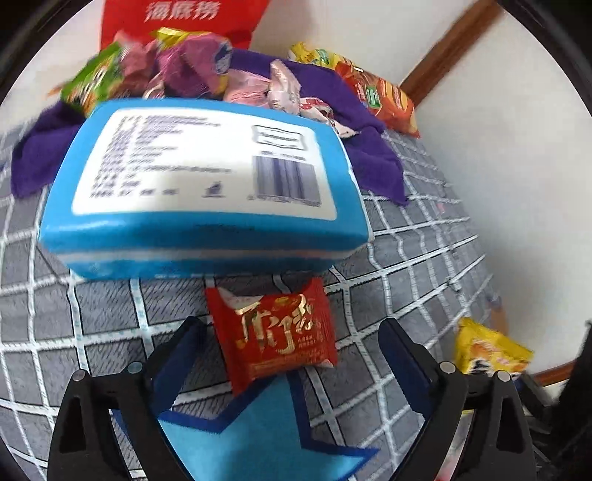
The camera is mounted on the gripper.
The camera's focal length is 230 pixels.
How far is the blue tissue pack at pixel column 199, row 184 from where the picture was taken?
~0.078 m
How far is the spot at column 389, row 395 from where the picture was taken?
~0.133 m
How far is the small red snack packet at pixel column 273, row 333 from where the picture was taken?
~0.104 m
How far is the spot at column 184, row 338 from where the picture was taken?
~0.084 m
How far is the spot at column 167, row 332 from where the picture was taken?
~0.101 m
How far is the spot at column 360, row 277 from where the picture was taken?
~0.165 m
